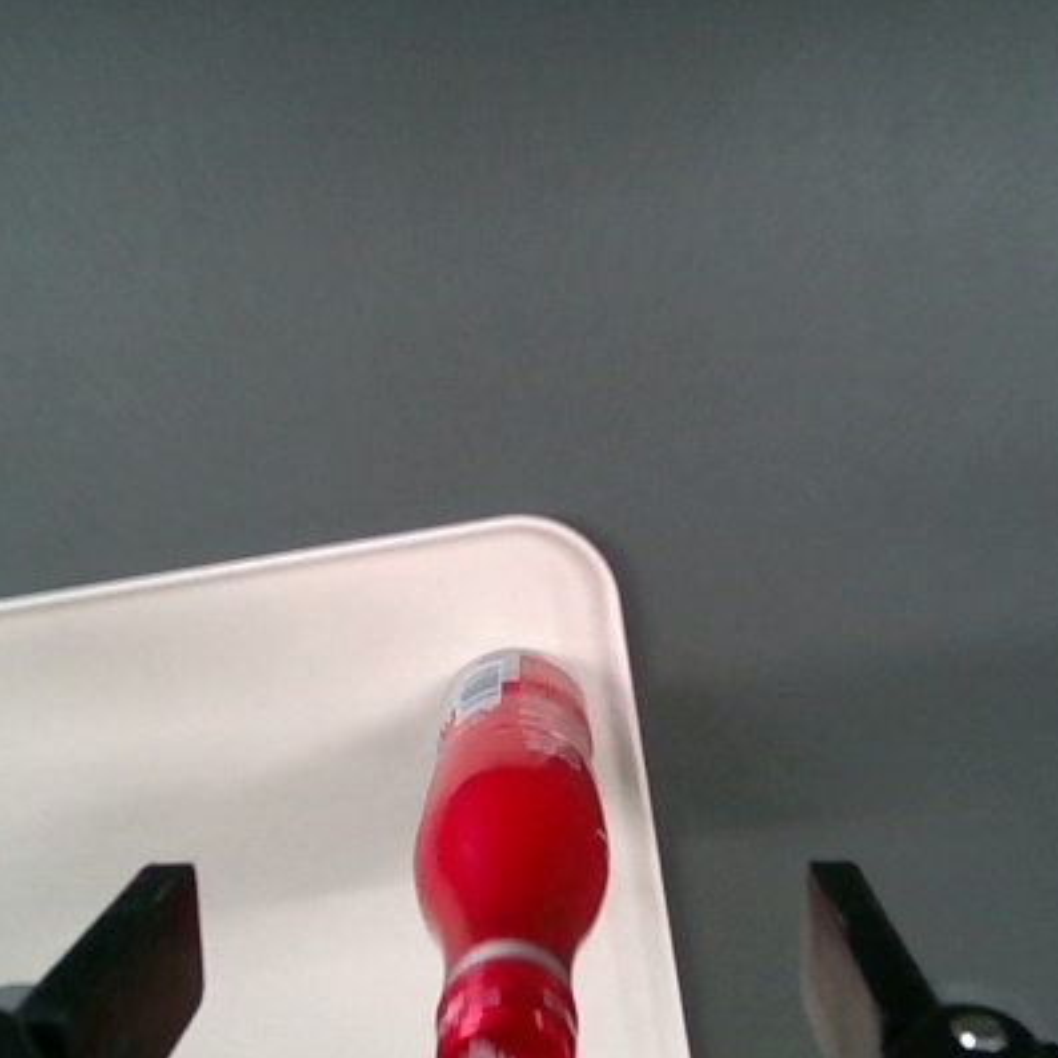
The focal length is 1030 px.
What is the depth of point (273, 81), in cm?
34.0
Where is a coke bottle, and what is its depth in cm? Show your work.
Position in the image: (513, 862)
Edges: (417, 886), (606, 886)
Size in the image = 606 - 417 = 189 px
Actual size ≈ 4.7 cm
Distance = focal length · actual size / size in the image = 1030 · 4.7 / 189 = 25.6 cm
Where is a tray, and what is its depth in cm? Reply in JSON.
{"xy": [11, 822], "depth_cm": 37.1}
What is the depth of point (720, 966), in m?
0.40
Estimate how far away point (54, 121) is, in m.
0.34
